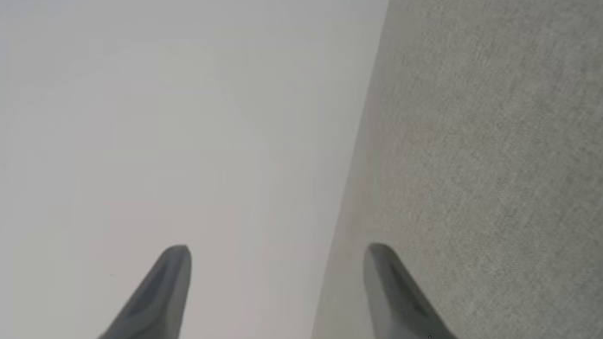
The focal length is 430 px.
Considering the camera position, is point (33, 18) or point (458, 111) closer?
point (458, 111)

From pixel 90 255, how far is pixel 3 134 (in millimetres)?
235

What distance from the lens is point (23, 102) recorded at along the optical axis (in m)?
0.547

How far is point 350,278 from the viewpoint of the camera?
414 millimetres

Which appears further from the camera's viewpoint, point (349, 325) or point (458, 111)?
point (349, 325)

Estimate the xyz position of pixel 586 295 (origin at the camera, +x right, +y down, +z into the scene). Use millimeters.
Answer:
(96, 43, 149)

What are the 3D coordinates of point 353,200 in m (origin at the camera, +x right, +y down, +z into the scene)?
(0.050, 0.030, 0.419)

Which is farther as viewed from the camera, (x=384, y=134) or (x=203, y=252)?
(x=203, y=252)

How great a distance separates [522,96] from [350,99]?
42.9 centimetres

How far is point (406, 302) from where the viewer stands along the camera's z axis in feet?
0.284

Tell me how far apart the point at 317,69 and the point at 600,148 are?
456 millimetres

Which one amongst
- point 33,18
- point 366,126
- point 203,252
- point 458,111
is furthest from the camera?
point 203,252

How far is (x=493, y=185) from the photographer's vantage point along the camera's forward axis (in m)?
0.196

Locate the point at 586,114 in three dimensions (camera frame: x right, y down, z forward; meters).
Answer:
(0.095, -0.018, 0.151)

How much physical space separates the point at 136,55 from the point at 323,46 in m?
0.241

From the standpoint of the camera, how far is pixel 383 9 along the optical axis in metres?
0.543

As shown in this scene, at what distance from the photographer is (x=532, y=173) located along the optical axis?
17.3 cm

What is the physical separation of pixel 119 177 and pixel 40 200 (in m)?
0.129

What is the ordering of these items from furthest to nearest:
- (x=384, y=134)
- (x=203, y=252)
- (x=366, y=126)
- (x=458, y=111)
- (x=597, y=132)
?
(x=203, y=252) > (x=366, y=126) > (x=384, y=134) > (x=458, y=111) > (x=597, y=132)

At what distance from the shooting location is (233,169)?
0.641 meters

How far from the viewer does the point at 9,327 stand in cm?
73.5

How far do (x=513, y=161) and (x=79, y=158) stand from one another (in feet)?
1.911

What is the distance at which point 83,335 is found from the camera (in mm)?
767
